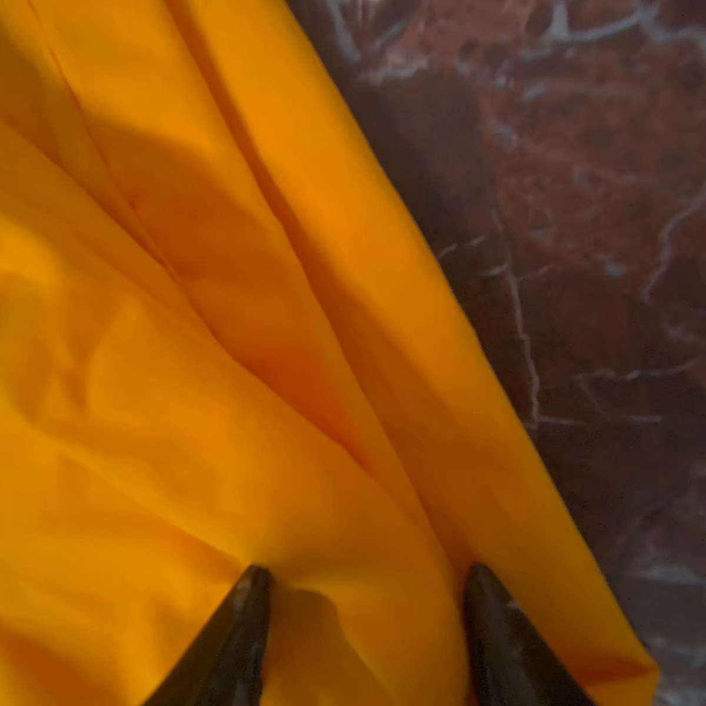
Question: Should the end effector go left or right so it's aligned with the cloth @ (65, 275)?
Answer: left

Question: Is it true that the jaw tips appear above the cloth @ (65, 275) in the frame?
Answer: no

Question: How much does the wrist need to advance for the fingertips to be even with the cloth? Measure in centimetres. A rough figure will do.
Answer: 2

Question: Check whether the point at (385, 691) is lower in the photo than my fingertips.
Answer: yes

